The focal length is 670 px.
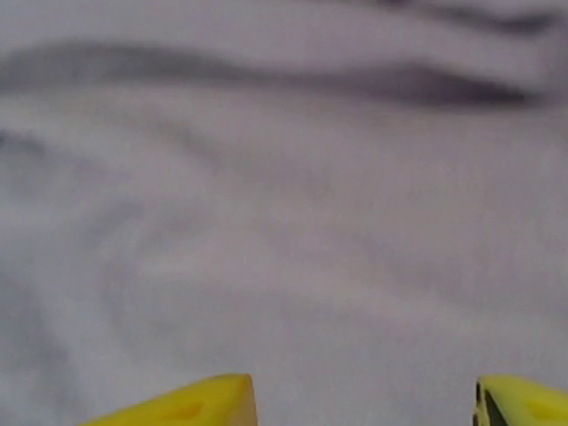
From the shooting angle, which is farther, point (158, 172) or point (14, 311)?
point (14, 311)

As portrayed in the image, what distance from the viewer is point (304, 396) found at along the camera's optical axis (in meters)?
0.238

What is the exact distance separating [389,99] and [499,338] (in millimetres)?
83

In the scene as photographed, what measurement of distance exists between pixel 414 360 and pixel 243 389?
0.468 ft

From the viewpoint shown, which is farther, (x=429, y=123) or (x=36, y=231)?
(x=36, y=231)

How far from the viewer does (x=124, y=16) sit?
9.03 inches

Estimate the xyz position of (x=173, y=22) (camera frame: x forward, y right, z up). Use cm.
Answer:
(22.3, -3.7, 6.4)

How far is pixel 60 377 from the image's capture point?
0.275 meters

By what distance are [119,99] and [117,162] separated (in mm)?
22

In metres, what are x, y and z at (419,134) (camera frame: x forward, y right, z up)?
(0.203, 0.042, 0.024)

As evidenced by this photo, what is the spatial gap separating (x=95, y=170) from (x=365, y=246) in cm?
10.2

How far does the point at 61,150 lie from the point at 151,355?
8.2cm

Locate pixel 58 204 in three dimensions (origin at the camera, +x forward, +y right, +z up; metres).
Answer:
(0.257, -0.083, 0.004)

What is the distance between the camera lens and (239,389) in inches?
3.47

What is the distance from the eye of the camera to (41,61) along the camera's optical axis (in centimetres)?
24.5

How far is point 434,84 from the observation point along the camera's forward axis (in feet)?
0.647

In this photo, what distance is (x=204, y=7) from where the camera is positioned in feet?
0.716

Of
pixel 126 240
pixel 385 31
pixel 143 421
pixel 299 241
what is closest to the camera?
pixel 143 421

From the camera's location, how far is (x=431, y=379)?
0.722 feet

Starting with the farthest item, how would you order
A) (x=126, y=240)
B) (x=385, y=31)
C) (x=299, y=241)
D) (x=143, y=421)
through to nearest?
(x=126, y=240), (x=299, y=241), (x=385, y=31), (x=143, y=421)

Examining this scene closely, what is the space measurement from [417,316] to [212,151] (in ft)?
0.287

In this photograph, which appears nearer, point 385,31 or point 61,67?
point 385,31

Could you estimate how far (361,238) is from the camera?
21.7cm
